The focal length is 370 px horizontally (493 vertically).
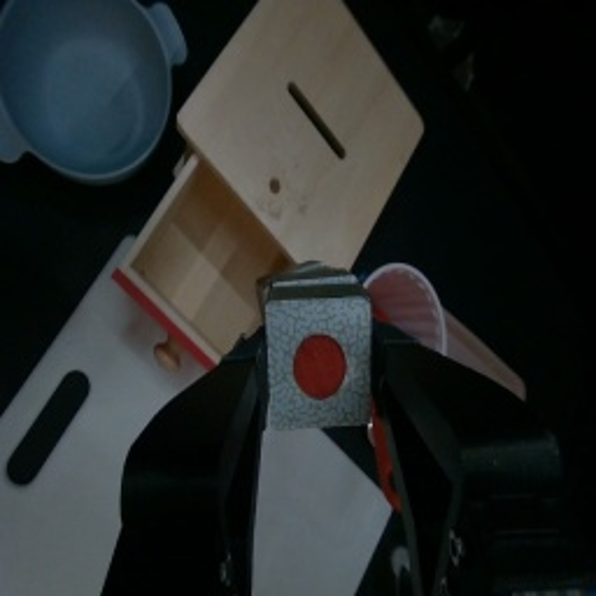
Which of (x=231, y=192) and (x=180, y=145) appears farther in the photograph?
(x=180, y=145)

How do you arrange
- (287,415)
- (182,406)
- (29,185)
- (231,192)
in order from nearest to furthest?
1. (182,406)
2. (287,415)
3. (231,192)
4. (29,185)

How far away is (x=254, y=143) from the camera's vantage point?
0.26 m

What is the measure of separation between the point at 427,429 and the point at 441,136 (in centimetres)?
44.0

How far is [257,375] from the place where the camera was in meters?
0.11

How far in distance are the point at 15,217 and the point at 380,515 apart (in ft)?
1.39

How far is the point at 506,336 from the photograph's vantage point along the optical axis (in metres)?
0.49

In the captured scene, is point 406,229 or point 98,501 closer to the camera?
point 98,501

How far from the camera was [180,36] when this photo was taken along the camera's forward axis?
1.129 ft

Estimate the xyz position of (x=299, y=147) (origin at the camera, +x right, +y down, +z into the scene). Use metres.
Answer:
(-0.001, -0.085, 0.272)

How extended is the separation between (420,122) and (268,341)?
248mm

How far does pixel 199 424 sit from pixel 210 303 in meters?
0.28

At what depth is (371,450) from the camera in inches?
16.33

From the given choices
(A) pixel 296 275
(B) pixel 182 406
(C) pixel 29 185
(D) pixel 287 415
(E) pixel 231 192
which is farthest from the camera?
(C) pixel 29 185

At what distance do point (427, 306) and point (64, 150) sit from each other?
33.4cm

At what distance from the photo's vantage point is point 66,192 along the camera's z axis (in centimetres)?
31.4

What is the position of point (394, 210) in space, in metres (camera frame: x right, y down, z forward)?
(0.112, -0.079, 0.433)

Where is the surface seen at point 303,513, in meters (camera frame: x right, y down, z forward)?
(0.004, 0.170, 0.385)

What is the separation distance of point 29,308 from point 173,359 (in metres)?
0.12

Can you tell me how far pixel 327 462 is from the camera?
395 millimetres

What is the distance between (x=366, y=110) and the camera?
292 mm

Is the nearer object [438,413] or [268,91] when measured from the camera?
[438,413]

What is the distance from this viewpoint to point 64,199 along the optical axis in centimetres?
31.3
